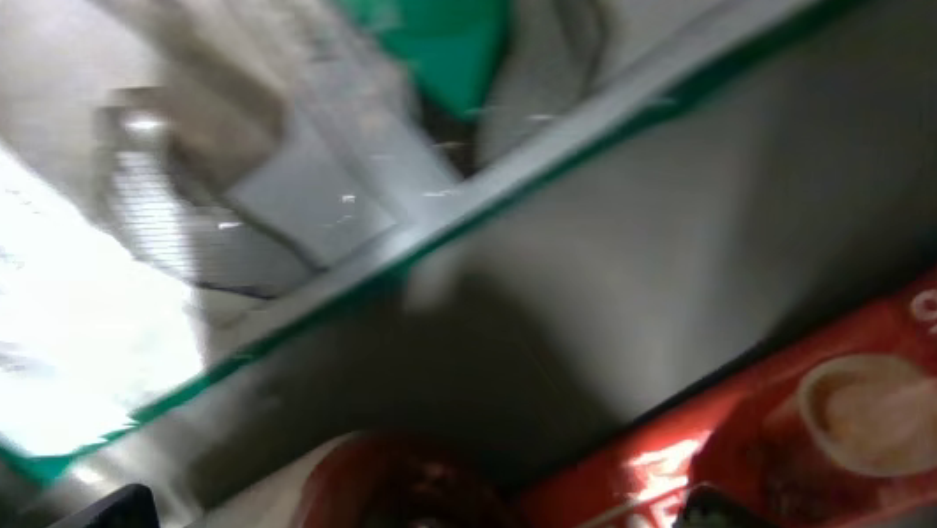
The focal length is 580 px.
Question: Where would you grab the white pack at [53, 264], its right or left side, to pull it out toward the nearest side edge of the image? Answer in JSON.
Answer: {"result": "left"}

Question: If this photo were flipped top-to-bottom, on which side would the red coffee pack at [832, 438] appear, left or right? Answer in JSON.
Answer: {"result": "right"}

Question: One statement says the white pack at [53, 264] is right of the image centre; another says it is left. Which should be accepted, the second or the first? Answer in JSON.
Answer: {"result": "the second"}

Question: Which direction, right or left, would the red coffee pack at [832, 438] travel in this view if relocated farther from the gripper on the same side? Answer in JSON.
Answer: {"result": "right"}

Question: Sorting the white pack at [53, 264] and the red coffee pack at [832, 438] by pixel row counted from the top, largest first, which ends up first in the list: the red coffee pack at [832, 438] or the white pack at [53, 264]? Answer in JSON.
Answer: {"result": "the red coffee pack"}

